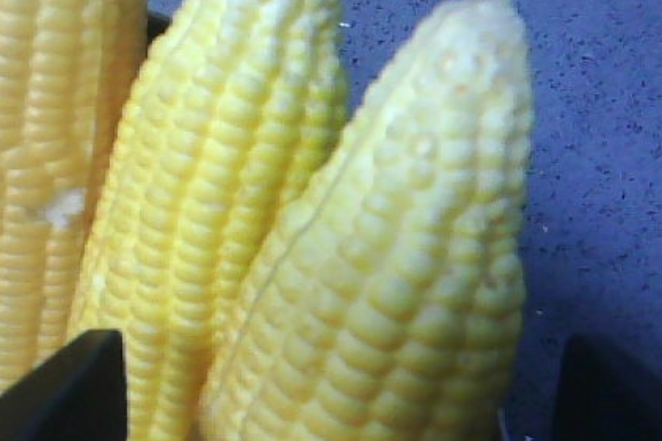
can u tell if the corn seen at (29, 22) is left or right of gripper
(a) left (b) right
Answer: (a)
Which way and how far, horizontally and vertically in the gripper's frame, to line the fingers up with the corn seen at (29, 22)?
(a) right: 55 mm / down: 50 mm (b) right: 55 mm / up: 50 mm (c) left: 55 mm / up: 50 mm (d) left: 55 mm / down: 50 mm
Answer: (c)
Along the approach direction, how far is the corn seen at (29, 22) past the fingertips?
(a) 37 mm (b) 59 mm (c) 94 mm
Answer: (a)
